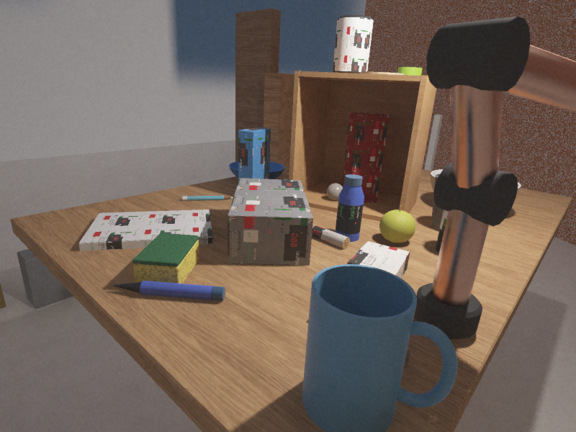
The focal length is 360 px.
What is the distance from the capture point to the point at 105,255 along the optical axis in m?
0.55

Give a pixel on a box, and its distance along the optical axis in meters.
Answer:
(269,223), 0.524 meters

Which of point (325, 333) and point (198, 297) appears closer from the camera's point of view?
point (325, 333)

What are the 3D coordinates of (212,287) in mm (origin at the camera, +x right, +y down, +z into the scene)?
(-94, 89, 447)

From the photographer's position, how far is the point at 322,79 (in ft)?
2.81

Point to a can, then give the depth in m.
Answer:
(352,44), 0.730 m

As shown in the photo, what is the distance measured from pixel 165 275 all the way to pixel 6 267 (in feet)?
6.12

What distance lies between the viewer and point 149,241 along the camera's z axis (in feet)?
1.90

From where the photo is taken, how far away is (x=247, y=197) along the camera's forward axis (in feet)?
1.97

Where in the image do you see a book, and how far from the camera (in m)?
(144, 228), 0.619 m

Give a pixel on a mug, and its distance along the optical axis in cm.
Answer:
[364, 349], 25.1 cm

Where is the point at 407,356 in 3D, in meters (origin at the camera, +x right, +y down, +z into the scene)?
(0.117, 0.137, 0.352)

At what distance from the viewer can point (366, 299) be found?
324 mm

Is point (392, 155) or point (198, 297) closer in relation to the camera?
point (198, 297)

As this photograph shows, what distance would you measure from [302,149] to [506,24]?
22.91 inches

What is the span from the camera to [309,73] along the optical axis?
28.85 inches

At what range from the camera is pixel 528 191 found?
106.8 centimetres

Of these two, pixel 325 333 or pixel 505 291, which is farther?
pixel 505 291

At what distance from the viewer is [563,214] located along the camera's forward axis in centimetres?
87.2

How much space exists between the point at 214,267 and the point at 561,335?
1675 mm

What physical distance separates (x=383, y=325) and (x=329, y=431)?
0.11 m
